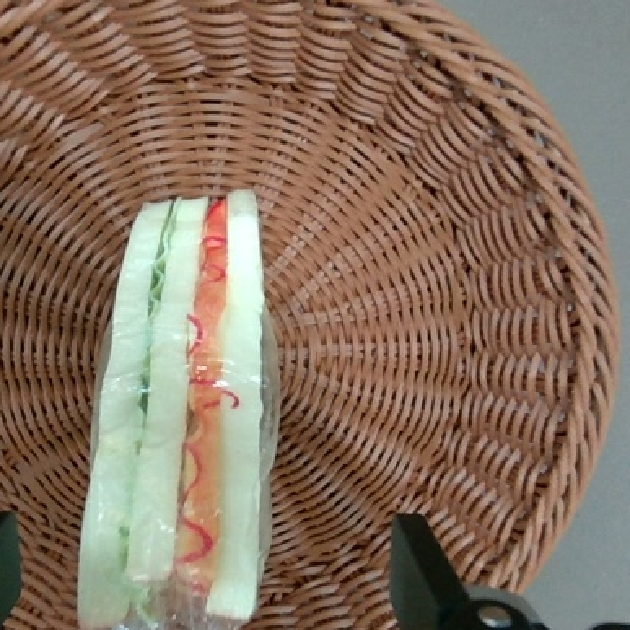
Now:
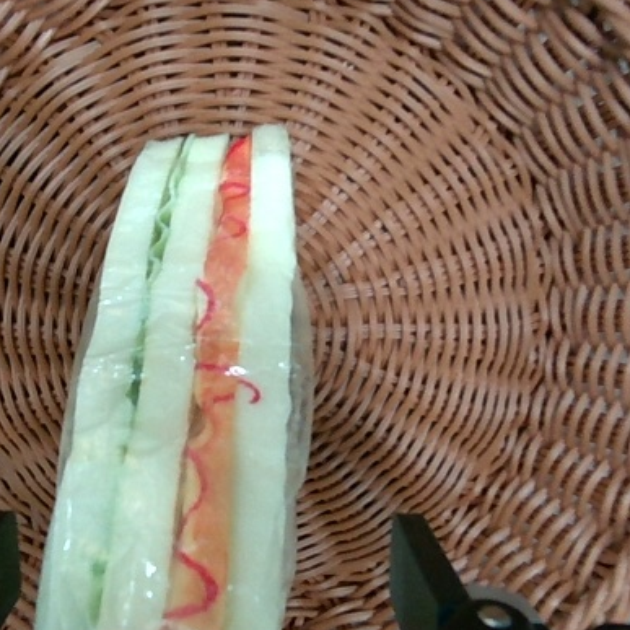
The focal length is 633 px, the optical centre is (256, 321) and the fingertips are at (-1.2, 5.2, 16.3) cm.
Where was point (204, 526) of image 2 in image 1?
[200, 497]
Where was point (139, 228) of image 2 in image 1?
[140, 275]
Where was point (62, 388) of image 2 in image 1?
[76, 404]
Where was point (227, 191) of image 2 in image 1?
[208, 243]
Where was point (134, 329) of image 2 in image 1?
[141, 354]
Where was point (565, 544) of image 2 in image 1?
[489, 517]
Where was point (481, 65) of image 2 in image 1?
[406, 138]
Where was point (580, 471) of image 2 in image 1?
[499, 458]
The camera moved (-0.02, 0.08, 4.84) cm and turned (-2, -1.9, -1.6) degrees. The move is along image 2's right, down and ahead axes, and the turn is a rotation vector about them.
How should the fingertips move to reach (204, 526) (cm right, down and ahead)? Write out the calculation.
In image 1: (200, 497)
Lens distortion: small
Without the rotation = (200, 497) rotated by (2, 1.9, 1.6) degrees = (217, 472)
Parallax in y = 472 - 526 = -54 px
Pixels from centre = 472 - 321 = 151 px
Depth = (focal length · move down - pixels from centre · move ahead) / parallax = (633 · 0.08 - 151 · 4.84) / (-54) = (50.64 - 730.84) / (-54) = -680.2 / (-54) = 12.6 cm
Right of the camera = (x - centre x) · depth / focal length = (204 - 256) · 12.6 / 633 = -1.0 cm
Down from the camera = (y - centre y) · depth / focal length = (526 - 321) · 12.6 / 633 = 4.1 cm
From the fingertips = (right, down, depth) - fingertips = (-1.0, 4.1, 12.6) - (-1.2, 5.2, 16.3) = (0.2, -1.1, -3.7) cm
Would closing now pinch that exact spot? maybe
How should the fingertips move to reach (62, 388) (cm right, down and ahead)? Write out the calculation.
In image 1: (76, 404)
Lens distortion: small
Without the rotation = (76, 404) rotated by (2, 1.9, 1.6) degrees = (97, 376)
Parallax in x = 97 - 62 = 35 px
Pixels from centre = 97 - 256 = -159 px
Depth = (focal length · move right - pixels from centre · move ahead) / parallax = (633 · (-0.02) - (-159) · 4.84) / 35 = (-12.66 - (-769.56)) / 35 = 756.9 / 35 = 21.6 cm
Right of the camera = (x - centre x) · depth / focal length = (62 - 256) · 21.6 / 633 = -6.6 cm
Down from the camera = (y - centre y) · depth / focal length = (388 - 321) · 21.6 / 633 = 2.3 cm
From the fingertips = (right, down, depth) - fingertips = (-6.6, 2.3, 21.6) - (-1.2, 5.2, 16.3) = (-5.4, -2.9, 5.3) cm
Would closing now pinch that exact spot? no
